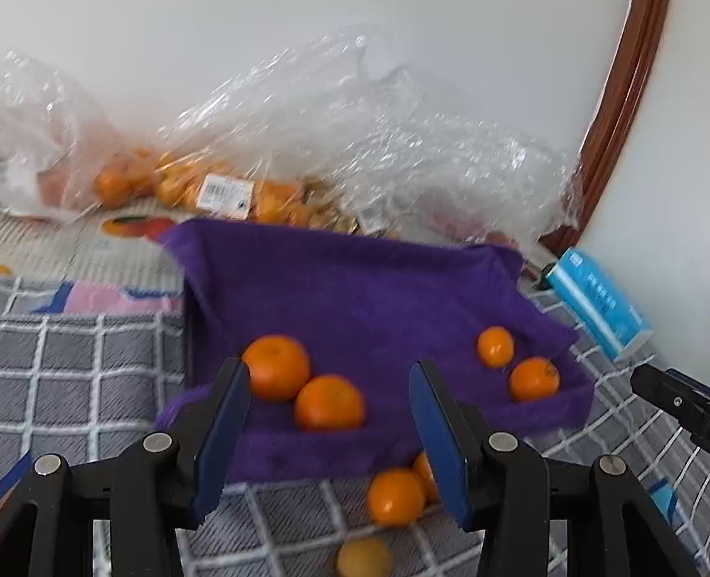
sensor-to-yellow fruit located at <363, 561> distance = 15 cm.
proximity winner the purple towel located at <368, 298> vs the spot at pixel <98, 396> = The spot at pixel <98, 396>.
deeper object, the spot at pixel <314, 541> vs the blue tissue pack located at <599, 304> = The blue tissue pack located at <599, 304>.
